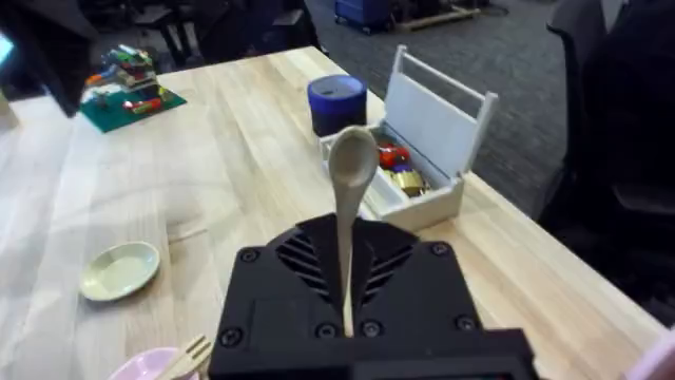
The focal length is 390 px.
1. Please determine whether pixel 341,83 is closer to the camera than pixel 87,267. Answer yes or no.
no
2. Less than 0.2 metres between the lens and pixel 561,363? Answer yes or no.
no
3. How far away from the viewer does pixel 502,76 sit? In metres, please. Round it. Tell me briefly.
Close to 2.92 metres.
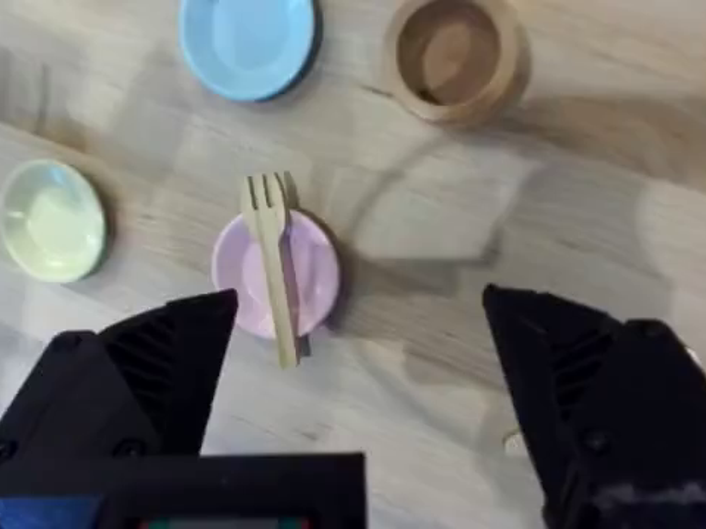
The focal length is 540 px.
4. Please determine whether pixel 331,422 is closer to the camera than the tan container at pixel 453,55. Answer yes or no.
no
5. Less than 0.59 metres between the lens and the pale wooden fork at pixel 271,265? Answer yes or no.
yes
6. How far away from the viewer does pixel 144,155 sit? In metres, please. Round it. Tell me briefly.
Close to 0.33 metres.
